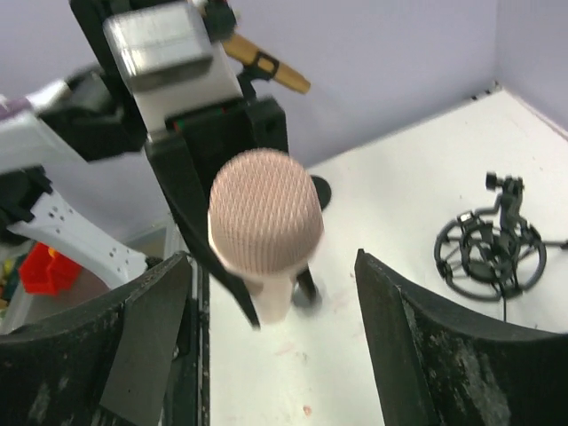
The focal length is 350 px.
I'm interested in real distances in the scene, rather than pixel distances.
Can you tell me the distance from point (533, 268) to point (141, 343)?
552 millimetres

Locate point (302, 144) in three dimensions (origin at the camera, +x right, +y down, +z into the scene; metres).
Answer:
(0.037, -0.164, 0.810)

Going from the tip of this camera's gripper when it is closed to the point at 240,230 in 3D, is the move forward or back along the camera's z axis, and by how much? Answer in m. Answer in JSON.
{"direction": "back", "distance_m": 0.026}

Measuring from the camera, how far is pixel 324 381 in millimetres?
508

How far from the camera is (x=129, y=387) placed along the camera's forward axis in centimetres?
9.2

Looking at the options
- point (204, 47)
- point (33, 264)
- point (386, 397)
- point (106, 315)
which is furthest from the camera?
point (33, 264)

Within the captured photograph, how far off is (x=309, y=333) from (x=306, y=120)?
0.45 m

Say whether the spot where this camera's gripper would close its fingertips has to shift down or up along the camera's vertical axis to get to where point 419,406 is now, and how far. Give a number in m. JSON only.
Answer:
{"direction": "down", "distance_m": 0.025}

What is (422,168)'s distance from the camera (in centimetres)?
67.8

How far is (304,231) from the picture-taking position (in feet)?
0.41

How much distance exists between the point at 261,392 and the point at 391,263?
293 mm

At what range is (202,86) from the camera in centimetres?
18.7

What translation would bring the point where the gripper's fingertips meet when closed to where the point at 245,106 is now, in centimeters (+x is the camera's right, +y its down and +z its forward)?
(-1.8, -8.2, 5.3)

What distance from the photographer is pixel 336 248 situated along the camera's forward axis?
2.104 feet

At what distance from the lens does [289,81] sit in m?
0.59

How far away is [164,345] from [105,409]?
1.48 inches

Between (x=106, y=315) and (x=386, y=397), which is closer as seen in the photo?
(x=106, y=315)

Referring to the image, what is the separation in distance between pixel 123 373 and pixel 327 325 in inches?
19.70

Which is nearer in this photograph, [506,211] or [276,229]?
[276,229]

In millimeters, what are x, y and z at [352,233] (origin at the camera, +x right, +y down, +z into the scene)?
(123, 35, 648)

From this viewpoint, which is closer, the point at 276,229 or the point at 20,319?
the point at 276,229

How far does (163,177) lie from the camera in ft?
0.61

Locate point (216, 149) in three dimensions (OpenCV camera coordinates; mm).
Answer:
(-42, -39, 206)

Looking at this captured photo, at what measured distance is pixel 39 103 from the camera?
0.30 m

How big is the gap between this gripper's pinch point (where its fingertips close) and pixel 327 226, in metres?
0.54

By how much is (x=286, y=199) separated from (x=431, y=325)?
2.67 inches

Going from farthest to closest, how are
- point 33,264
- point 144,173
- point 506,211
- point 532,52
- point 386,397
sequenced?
point 33,264 → point 144,173 → point 532,52 → point 506,211 → point 386,397
